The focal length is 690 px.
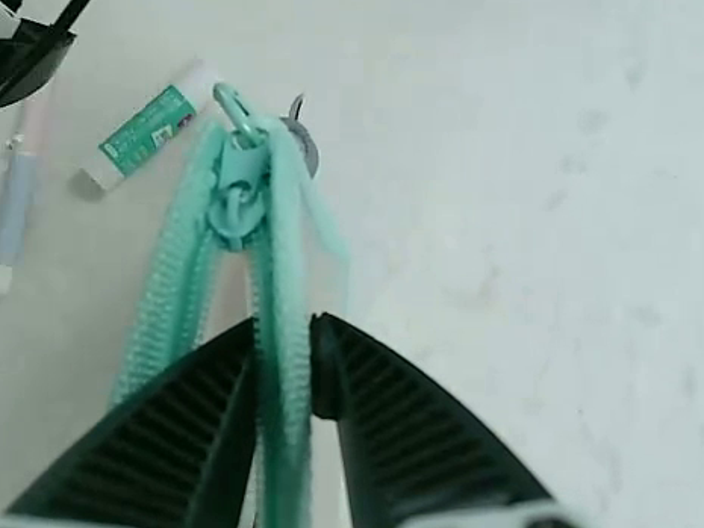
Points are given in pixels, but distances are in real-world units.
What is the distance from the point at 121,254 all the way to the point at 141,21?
0.13m

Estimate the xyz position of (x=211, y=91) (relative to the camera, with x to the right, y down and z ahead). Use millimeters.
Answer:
(-73, -90, 350)

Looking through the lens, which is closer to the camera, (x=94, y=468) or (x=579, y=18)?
(x=94, y=468)

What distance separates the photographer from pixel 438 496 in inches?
3.49

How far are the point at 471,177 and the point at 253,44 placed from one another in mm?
134

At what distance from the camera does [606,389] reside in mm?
324

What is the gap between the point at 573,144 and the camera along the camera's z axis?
344 mm

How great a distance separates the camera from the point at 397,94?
0.35 meters

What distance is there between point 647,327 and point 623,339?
0.041ft

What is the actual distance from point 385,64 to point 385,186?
6.7cm

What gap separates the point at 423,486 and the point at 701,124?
0.32 m

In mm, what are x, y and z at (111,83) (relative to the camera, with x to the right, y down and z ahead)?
(-127, -95, 351)

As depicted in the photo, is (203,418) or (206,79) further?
(206,79)

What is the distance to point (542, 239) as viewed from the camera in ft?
1.10

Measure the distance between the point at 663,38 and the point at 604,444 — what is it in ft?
0.66

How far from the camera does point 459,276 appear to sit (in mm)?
332

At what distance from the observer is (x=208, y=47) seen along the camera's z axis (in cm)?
35.5

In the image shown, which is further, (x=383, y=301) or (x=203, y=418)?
(x=383, y=301)

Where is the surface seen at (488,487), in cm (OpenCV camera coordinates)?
(1.7, 2.8, 8.9)

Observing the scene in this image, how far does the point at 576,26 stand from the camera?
1.169 feet

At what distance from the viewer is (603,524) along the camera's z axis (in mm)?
313
